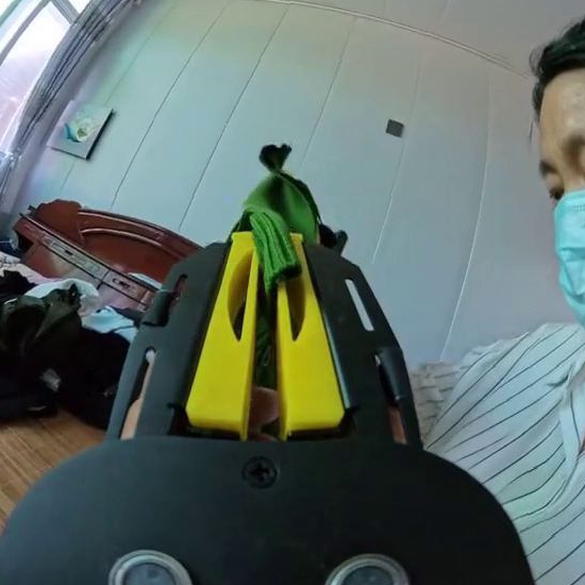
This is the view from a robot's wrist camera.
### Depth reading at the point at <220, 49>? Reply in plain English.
The depth of the point at <220, 49> is 6.6 ft.

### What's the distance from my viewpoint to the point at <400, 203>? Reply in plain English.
Measured from the camera, the point at <400, 203> is 6.1 ft away.

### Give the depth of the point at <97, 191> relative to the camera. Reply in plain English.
In this image, the depth of the point at <97, 191> is roughly 6.7 ft.

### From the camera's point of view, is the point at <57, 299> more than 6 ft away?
No

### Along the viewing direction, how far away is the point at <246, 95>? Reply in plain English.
The estimated depth of the point at <246, 95> from the camera is 6.5 ft.

